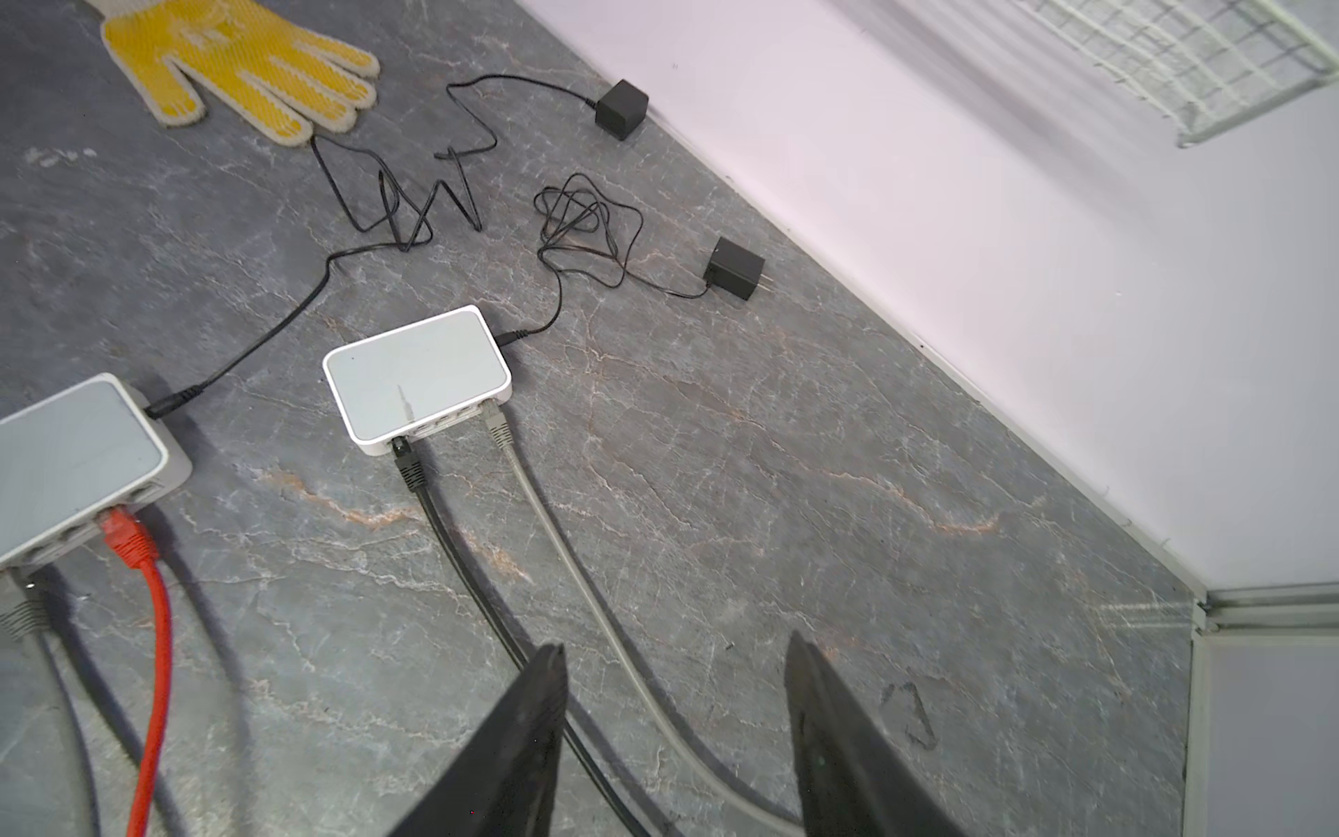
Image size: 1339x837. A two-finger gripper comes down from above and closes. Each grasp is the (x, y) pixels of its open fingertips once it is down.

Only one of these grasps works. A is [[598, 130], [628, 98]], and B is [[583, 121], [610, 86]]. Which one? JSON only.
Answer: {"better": "A", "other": "slips"}

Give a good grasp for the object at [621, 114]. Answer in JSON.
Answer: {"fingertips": [[587, 98], [647, 145]]}

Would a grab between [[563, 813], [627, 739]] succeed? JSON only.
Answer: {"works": true}

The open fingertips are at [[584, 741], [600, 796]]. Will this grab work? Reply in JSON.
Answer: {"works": false, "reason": "too_narrow"}

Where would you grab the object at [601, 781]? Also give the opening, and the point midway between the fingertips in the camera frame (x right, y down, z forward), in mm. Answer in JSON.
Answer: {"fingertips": [[573, 790], [610, 747]], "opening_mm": 28, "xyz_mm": [-50, 203, 278]}

